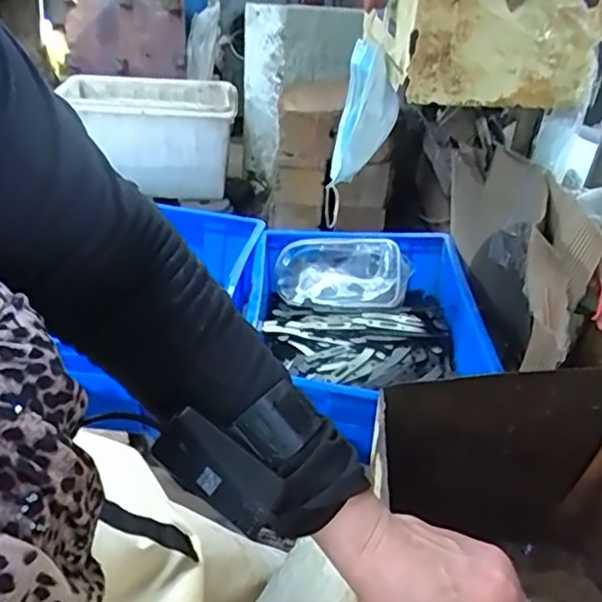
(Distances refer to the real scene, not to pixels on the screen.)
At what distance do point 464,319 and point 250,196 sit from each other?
193.9cm

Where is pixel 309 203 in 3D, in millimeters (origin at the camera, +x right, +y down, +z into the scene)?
(33, -360, 2341)

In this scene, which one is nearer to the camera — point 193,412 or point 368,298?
point 193,412

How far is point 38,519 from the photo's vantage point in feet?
0.718

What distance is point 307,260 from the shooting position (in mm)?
973

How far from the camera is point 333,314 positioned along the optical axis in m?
0.913

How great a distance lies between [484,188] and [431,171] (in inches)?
60.87

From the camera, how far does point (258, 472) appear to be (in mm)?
320

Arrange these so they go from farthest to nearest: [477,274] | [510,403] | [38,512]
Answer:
[477,274] > [510,403] > [38,512]

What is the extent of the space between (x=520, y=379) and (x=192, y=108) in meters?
2.123

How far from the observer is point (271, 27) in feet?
7.828

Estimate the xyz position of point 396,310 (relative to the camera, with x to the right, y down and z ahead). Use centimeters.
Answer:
(13.7, 1.4, 90.0)

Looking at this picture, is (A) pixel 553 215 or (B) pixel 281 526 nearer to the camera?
(B) pixel 281 526

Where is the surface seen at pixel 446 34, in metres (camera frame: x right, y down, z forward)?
(0.135, -0.249, 0.593)

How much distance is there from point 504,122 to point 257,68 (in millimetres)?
1799

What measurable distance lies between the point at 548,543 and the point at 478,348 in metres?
0.238

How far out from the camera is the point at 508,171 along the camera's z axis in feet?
2.480

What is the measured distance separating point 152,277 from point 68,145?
0.077m

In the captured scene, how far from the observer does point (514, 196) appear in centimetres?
74.9

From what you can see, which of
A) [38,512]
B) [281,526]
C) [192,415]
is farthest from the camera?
[281,526]

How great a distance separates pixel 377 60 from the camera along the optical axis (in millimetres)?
701

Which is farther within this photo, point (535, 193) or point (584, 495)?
point (535, 193)

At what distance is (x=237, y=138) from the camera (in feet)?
9.226
